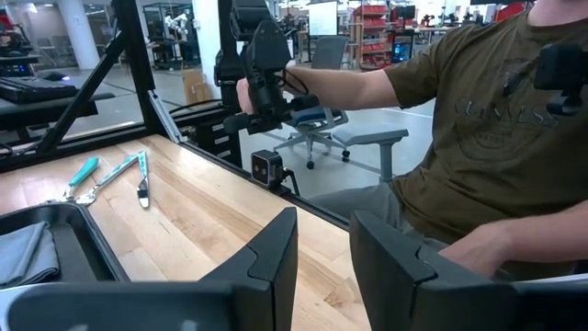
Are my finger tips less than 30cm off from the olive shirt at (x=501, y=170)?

No

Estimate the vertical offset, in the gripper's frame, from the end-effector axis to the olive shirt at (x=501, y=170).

9.6cm down

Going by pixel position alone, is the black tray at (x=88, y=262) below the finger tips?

Yes

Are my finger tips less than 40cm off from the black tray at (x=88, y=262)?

Yes

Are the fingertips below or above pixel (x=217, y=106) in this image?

Below

